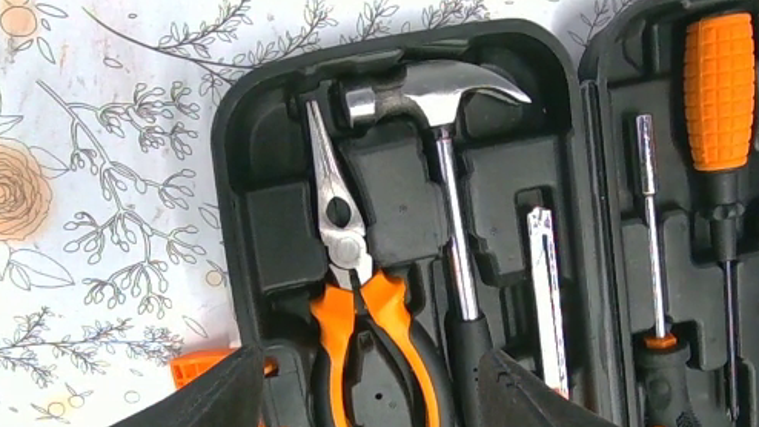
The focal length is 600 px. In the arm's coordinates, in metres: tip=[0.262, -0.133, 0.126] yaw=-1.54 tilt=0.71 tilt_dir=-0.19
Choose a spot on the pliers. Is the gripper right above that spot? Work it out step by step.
Pliers: at (381, 292)
Going straight down, the gripper lands at: (330, 290)
Error right in the picture ~ 0.020 m
Error up in the picture ~ -0.001 m
Picture right, in the arm's axes = (cos(yaw), sin(yaw)) = (cos(-1.54), sin(-1.54)) = (0.031, -1.000)
Picture up, in the arm's axes = (-sin(yaw), cos(yaw)) = (1.000, 0.031)
Move = error right * picture right + error up * picture up = 0.020 * (0.031, -1.000) + (-0.001) * (1.000, 0.031) = (0.000, -0.020) m
New position = tip + move = (0.262, -0.133) + (0.000, -0.020) = (0.262, -0.153) m
Distance to move = sqrt(0.000**2 + (-0.020)**2) = 0.02000 m
Lined up (within 0.02 m)? 0.02000 >= 0.02, so no
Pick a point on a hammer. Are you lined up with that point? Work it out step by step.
Hammer: at (429, 89)
Going straight down, the gripper lands at: (330, 290)
Error right in the picture ~ 0.038 m
Error up in the picture ~ 0.077 m
Picture right, in the arm's axes = (cos(yaw), sin(yaw)) = (cos(-1.54), sin(-1.54)) = (0.031, -1.000)
Picture up, in the arm's axes = (-sin(yaw), cos(yaw)) = (1.000, 0.031)
Move = error right * picture right + error up * picture up = 0.038 * (0.031, -1.000) + 0.077 * (1.000, 0.031) = (0.078, -0.036) m
New position = tip + move = (0.262, -0.133) + (0.078, -0.036) = (0.340, -0.169) m
Distance to move = sqrt(0.078**2 + (-0.036)**2) = 0.086 m
Lined up (within 0.02 m)? 0.086 >= 0.02, so no
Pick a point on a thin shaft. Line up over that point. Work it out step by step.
Thin shaft: at (463, 274)
Going straight down, the gripper lands at: (330, 290)
Error right in the picture ~ 0.055 m
Error up in the picture ~ 0.004 m
Picture right, in the arm's axes = (cos(yaw), sin(yaw)) = (cos(-1.54), sin(-1.54)) = (0.031, -1.000)
Picture up, in the arm's axes = (-sin(yaw), cos(yaw)) = (1.000, 0.031)
Move = error right * picture right + error up * picture up = 0.055 * (0.031, -1.000) + 0.004 * (1.000, 0.031) = (0.006, -0.055) m
New position = tip + move = (0.262, -0.133) + (0.006, -0.055) = (0.268, -0.188) m
Distance to move = sqrt(0.006**2 + (-0.055)**2) = 0.055 m
Lined up before the move (within 0.02 m)? 0.055 >= 0.02, so no
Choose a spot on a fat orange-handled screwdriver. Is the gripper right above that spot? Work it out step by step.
Fat orange-handled screwdriver: at (719, 56)
Going straight down, the gripper lands at: (330, 290)
Error right in the picture ~ 0.158 m
Error up in the picture ~ 0.093 m
Picture right, in the arm's axes = (cos(yaw), sin(yaw)) = (cos(-1.54), sin(-1.54)) = (0.031, -1.000)
Picture up, in the arm's axes = (-sin(yaw), cos(yaw)) = (1.000, 0.031)
Move = error right * picture right + error up * picture up = 0.158 * (0.031, -1.000) + 0.093 * (1.000, 0.031) = (0.098, -0.155) m
New position = tip + move = (0.262, -0.133) + (0.098, -0.155) = (0.360, -0.288) m
Distance to move = sqrt(0.098**2 + (-0.155)**2) = 0.183 m
Lined up (within 0.02 m)? 0.183 >= 0.02, so no
